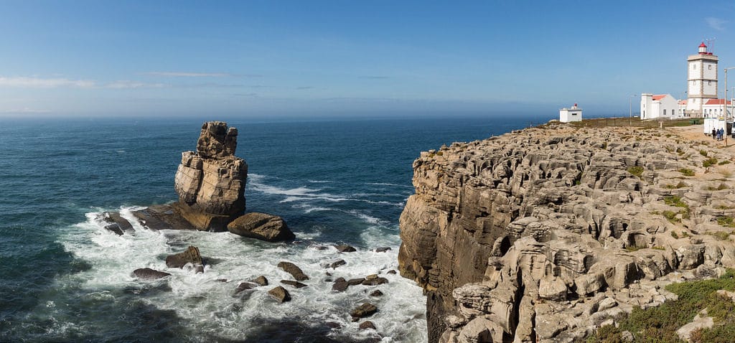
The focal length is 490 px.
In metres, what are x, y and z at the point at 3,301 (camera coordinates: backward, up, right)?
(-38.44, -10.30, -28.79)

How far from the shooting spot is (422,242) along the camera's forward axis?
40.8 metres

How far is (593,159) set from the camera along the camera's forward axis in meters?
34.0

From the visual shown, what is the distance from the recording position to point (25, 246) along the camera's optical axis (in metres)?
50.4

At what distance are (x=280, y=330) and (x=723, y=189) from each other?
28.7 m

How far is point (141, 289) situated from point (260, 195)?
36.5 meters

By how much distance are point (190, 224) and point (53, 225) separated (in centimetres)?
1581

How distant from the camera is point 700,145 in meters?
42.0

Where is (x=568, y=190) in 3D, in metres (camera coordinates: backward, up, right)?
(-29.08, -1.14, 12.04)

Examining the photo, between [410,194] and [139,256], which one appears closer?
[139,256]

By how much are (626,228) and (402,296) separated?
2109 cm

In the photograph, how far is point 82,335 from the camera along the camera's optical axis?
3381 cm

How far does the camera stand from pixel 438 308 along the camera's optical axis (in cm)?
3581

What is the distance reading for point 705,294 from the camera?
17031mm

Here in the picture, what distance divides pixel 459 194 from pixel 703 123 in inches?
2195

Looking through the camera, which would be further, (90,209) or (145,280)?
(90,209)

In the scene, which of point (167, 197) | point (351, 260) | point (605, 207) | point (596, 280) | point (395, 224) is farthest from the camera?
point (167, 197)

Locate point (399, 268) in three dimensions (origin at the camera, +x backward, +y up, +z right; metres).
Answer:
(-45.72, -9.08, 3.00)

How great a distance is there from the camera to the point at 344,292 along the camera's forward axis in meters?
41.5

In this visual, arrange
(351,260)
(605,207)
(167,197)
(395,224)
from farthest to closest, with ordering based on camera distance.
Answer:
(167,197) > (395,224) > (351,260) > (605,207)

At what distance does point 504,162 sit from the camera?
36188 mm

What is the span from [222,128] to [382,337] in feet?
132
